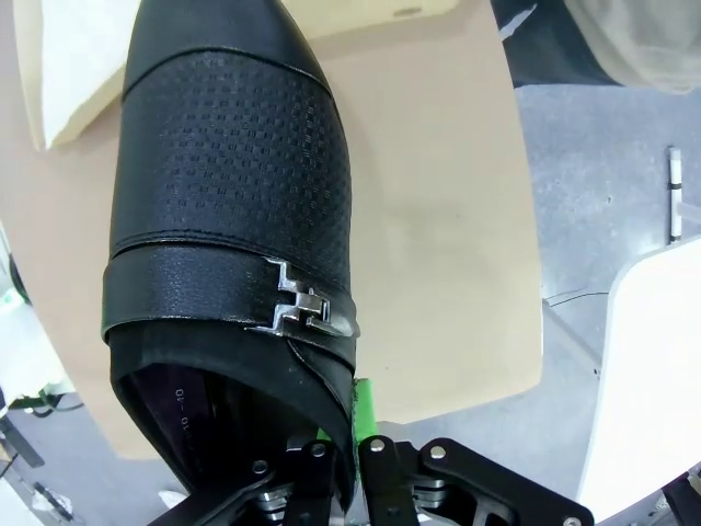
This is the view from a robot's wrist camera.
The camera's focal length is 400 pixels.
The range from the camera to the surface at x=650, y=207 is 125 cm.
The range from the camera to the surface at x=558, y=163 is 120 cm.
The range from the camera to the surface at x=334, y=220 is 13 cm.
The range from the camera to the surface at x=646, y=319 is 42 cm.
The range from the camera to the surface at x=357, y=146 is 34 cm.
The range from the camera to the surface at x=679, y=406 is 49 cm.
